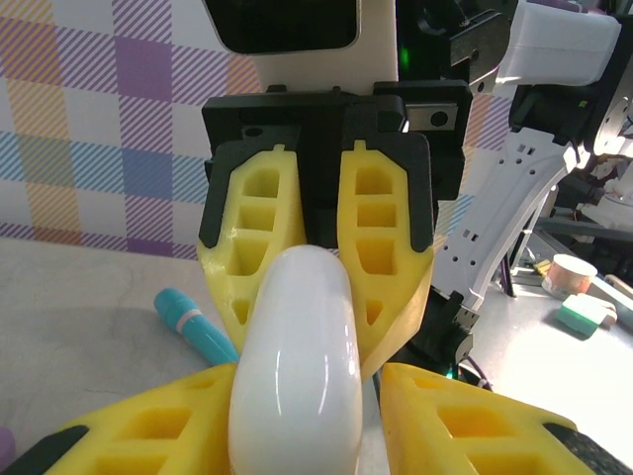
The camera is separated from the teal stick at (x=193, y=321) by 49.0 centimeters.
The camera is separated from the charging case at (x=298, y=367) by 6.4 centimeters.
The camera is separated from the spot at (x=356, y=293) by 9.7 centimeters.
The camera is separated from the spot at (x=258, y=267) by 11.0 centimeters.
